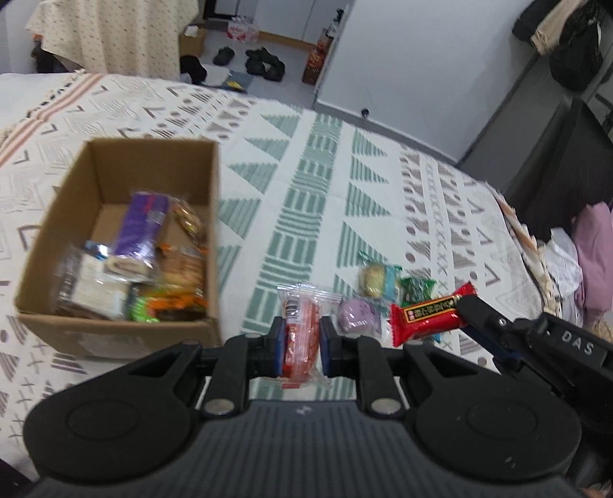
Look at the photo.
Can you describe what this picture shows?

Two black robot arms are working over a patterned bedspread with several snack packets on it and an open box of packaged items on the left.

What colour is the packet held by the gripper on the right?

Red

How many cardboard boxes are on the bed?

There is one cardboard box on the bed.

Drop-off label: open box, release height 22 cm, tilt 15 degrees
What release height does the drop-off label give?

22 cm

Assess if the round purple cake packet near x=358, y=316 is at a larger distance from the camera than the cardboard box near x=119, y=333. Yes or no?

Yes.

